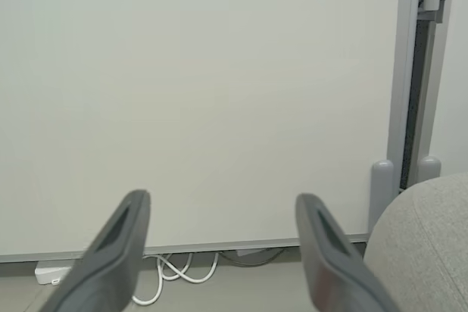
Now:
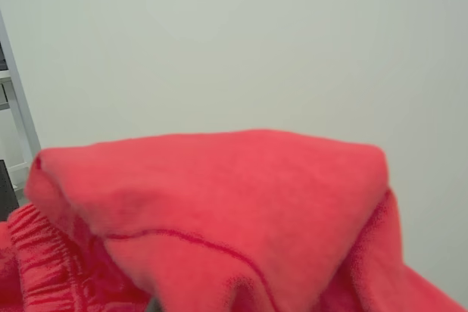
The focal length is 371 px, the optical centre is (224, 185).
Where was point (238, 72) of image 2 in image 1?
out of view
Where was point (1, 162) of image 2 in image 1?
out of view
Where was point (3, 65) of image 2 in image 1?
out of view
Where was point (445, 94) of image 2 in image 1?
out of view
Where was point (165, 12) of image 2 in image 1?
out of view
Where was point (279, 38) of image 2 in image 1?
out of view
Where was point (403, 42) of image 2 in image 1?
out of view
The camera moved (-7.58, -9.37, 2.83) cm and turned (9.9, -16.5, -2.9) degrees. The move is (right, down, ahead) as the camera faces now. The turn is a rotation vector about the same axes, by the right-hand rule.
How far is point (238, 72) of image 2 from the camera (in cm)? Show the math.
In image 1: out of view, so can't triangulate
Estimated depth ≈ 60.2 cm
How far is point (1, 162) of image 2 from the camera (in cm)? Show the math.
In image 1: out of view, so can't triangulate
Estimated depth ≈ 200.6 cm
